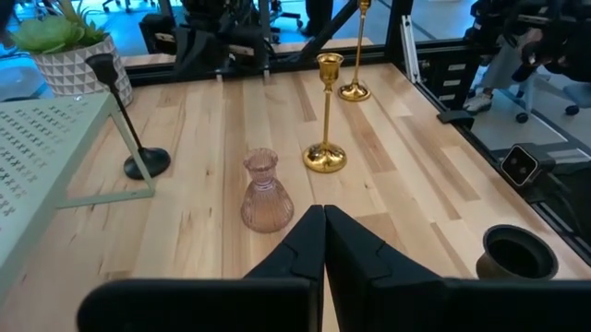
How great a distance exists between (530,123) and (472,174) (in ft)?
6.87

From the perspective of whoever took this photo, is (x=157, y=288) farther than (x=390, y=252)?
No

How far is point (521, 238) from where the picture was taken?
0.16 metres

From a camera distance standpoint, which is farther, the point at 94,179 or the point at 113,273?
the point at 94,179

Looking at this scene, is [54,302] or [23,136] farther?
[54,302]

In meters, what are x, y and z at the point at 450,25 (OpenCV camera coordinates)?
(1.652, -1.553, 3.203)

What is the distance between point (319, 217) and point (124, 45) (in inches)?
142.60

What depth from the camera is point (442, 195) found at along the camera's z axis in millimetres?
408

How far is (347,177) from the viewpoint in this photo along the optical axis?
43.9 centimetres

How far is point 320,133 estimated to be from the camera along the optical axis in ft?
1.72

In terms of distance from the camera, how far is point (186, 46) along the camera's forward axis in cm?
39.9

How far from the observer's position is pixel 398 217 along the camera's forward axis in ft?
1.25

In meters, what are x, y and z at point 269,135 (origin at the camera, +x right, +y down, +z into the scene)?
(-0.049, -0.059, 0.525)

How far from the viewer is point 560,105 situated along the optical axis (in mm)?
2154

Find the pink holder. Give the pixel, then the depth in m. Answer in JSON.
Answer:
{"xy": [266, 192], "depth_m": 0.358}

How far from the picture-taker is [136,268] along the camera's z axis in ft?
1.11

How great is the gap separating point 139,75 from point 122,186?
364 millimetres

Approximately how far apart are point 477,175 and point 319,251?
445 mm
